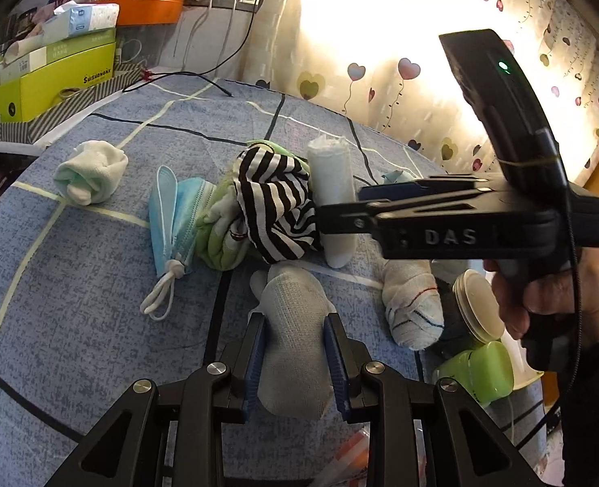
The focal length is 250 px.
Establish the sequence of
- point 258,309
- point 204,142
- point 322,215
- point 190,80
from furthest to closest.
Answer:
point 190,80 → point 204,142 → point 322,215 → point 258,309

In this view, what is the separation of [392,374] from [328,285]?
0.400 feet

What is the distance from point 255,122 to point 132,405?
1.219 ft

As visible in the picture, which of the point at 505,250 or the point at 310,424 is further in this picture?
the point at 310,424

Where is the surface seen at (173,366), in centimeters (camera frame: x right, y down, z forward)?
(-7.0, 6.7, 11.3)

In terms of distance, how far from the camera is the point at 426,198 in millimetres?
110

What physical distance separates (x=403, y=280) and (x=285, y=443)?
0.142m

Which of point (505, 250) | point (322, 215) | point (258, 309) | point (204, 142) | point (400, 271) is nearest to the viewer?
point (505, 250)

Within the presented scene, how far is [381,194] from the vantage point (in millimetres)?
192

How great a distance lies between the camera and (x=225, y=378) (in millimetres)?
69

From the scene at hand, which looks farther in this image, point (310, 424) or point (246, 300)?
point (246, 300)

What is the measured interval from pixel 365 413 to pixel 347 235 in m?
0.144

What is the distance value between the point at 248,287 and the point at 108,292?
9.7 cm

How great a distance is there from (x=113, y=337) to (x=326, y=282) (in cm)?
15.7

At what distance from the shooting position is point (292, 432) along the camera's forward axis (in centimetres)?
11.2

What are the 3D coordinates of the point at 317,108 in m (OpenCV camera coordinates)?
(0.041, -0.305, 0.502)

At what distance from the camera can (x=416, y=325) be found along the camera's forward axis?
0.515ft

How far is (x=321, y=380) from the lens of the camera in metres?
0.097

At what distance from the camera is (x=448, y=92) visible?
1.684 ft

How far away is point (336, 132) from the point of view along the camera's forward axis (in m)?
0.440

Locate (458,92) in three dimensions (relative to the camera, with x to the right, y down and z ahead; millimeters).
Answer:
(460, -444, 513)

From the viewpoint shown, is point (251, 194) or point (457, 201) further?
point (251, 194)

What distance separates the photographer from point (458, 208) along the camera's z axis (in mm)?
86
